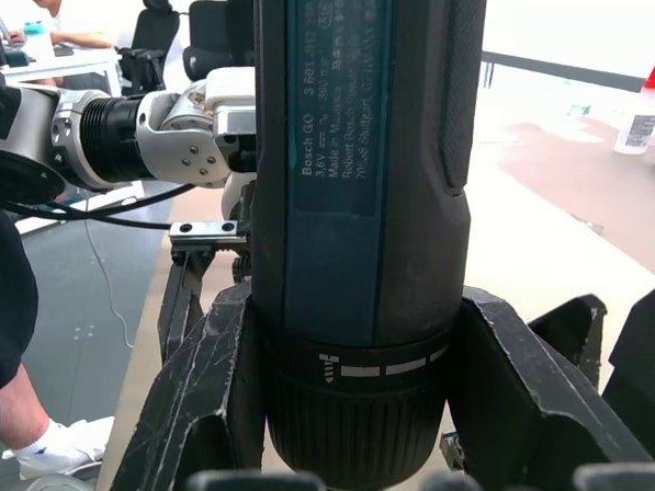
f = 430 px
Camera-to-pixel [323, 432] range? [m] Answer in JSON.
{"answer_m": 0.078}
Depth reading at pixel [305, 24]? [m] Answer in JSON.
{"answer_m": 0.061}
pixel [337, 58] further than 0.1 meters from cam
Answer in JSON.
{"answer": false}
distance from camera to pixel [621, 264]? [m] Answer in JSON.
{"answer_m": 0.335}
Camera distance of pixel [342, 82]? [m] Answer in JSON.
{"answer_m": 0.061}
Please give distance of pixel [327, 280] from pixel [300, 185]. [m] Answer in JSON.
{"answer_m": 0.015}
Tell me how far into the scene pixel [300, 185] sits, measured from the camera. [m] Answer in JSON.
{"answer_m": 0.066}
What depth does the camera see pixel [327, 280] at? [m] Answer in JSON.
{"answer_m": 0.068}
